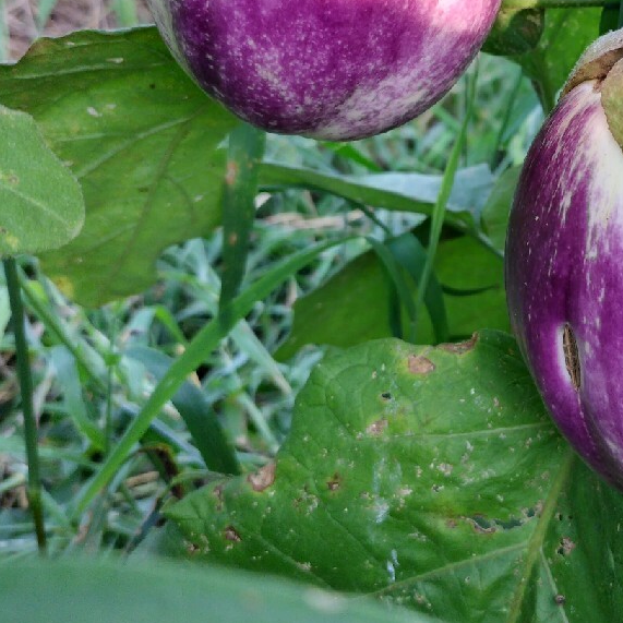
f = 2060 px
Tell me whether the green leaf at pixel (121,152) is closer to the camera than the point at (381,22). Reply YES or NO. NO
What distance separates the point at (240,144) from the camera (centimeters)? 56.7 centimeters
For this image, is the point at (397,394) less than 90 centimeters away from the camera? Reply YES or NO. YES
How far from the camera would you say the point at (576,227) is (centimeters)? 40.3 centimeters
